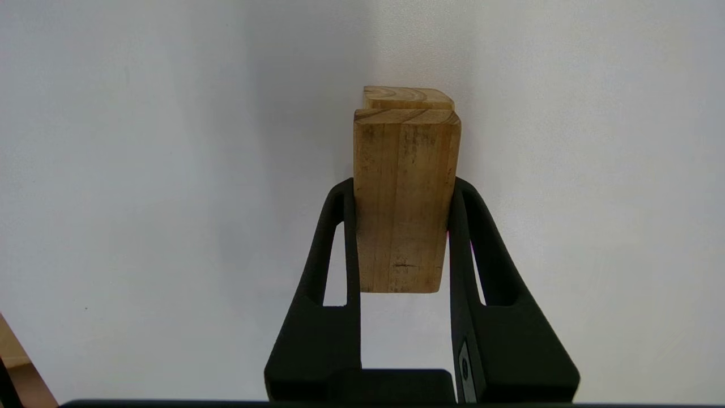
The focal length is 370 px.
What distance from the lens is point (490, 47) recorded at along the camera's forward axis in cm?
16.4

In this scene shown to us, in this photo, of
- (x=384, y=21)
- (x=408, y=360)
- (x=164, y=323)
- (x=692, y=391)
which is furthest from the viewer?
(x=692, y=391)

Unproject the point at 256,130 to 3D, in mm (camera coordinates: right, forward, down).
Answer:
(-50, 173, -36)

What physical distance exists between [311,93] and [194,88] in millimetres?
52

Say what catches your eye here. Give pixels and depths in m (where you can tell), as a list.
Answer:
- flat tan wooden rectangular slab (403,199): 0.122 m
- chunky light-wood arched block (408,98)

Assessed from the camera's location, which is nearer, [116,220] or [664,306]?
[116,220]

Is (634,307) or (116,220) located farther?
(634,307)

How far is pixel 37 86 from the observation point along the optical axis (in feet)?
0.524

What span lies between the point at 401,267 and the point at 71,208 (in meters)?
0.169

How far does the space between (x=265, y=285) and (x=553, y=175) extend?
0.547 feet

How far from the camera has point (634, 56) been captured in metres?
0.168

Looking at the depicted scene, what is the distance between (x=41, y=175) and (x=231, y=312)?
11.6 cm

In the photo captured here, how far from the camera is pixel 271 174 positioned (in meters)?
0.182

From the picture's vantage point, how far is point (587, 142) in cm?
18.4

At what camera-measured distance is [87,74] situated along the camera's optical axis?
15.9cm

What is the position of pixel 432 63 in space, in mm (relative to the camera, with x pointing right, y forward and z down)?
(31, 165, -65)

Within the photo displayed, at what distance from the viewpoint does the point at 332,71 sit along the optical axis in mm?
164

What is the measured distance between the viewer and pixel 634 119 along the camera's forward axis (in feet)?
0.592
